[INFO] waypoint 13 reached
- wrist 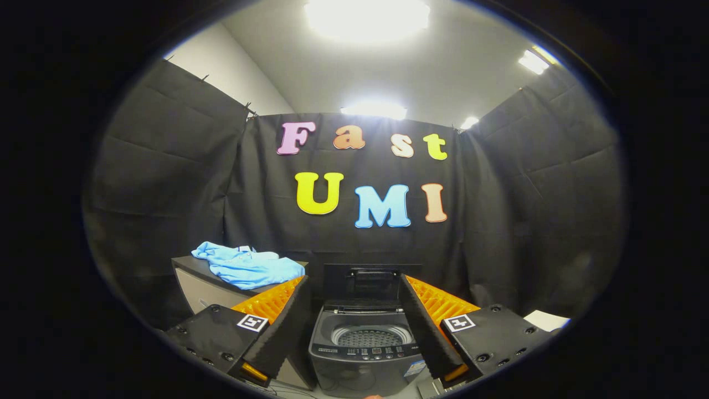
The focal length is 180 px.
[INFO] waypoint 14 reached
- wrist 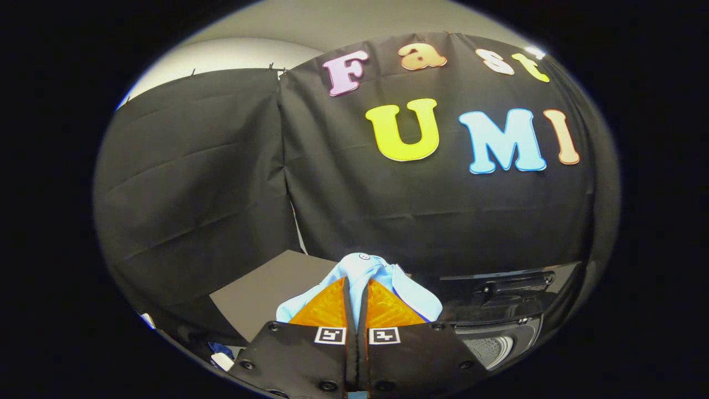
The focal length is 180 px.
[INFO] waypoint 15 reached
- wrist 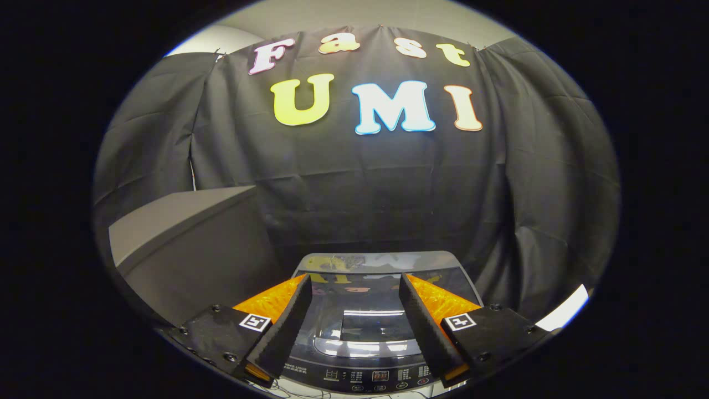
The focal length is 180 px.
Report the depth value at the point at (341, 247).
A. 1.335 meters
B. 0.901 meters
B
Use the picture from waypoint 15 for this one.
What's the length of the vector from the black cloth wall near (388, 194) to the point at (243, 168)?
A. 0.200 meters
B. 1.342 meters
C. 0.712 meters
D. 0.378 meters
C
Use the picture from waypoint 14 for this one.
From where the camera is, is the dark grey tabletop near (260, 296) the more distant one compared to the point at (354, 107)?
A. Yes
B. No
B
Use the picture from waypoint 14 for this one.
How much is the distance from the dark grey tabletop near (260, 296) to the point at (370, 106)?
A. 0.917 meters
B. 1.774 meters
A
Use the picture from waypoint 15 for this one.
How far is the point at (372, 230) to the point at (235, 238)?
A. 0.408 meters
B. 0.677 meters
B
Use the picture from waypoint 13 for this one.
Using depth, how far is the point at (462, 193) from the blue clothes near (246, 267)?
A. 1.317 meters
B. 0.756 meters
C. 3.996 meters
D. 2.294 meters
A
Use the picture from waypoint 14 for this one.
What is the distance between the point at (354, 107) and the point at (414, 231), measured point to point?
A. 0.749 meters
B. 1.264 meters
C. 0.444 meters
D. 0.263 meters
A
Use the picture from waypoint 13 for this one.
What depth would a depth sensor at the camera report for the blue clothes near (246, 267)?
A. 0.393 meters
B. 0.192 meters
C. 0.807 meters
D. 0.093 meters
A
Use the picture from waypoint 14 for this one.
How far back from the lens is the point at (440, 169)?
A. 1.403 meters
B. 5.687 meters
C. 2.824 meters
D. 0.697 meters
D
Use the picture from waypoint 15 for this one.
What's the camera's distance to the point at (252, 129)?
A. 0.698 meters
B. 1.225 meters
A
